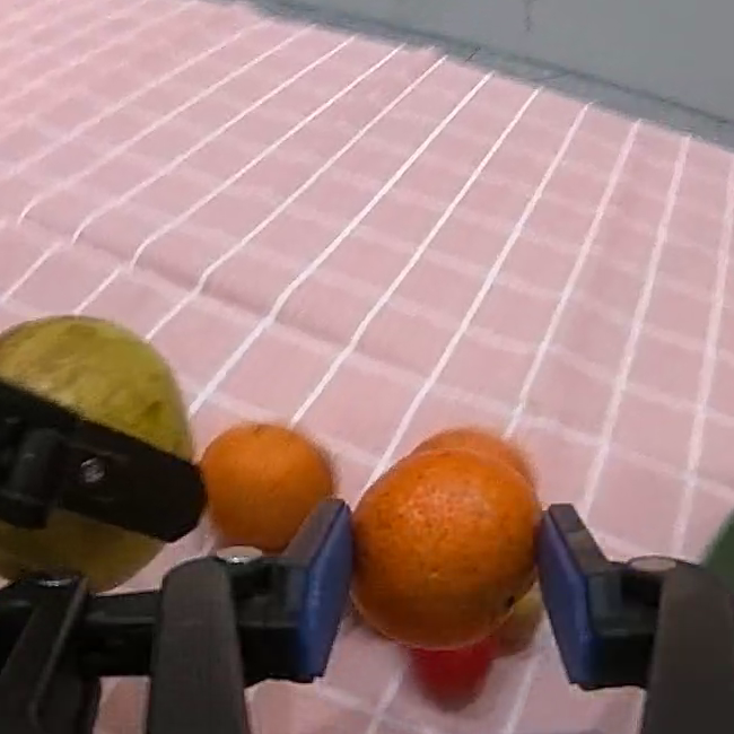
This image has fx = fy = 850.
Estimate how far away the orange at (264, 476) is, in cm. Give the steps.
Actual span ≈ 4.1 cm
Edges: (216, 529), (302, 435)
Span in the image = √((302 - 216)² + (529 - 435)²) = 127 px
Depth = focal length × actual span / span in the image = 850 × 4.1 / 127 = 27.4 cm
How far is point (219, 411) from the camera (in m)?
0.312
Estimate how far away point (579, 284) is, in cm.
40.8
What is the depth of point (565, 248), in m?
0.431
